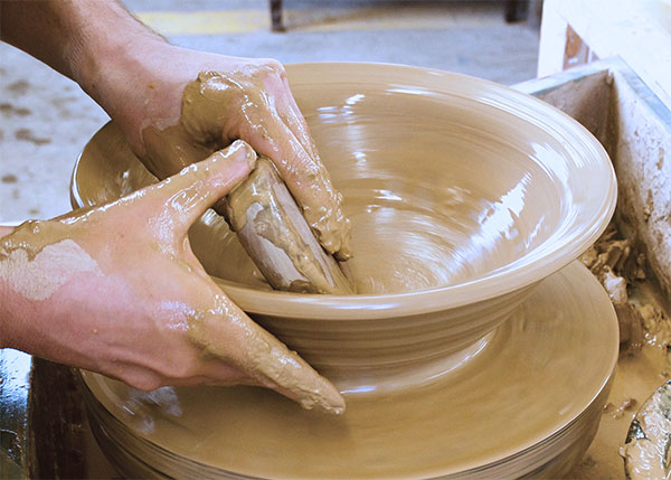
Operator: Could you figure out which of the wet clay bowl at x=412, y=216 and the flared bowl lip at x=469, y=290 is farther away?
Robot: The wet clay bowl
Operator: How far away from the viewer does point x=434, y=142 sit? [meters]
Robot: 0.831 m
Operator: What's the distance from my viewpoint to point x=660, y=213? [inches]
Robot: 35.0 in
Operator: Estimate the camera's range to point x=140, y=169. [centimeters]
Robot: 78.1 cm
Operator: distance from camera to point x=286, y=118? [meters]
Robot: 0.723 m
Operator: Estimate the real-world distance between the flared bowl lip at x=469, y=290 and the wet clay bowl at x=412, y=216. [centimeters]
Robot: 23.0 cm
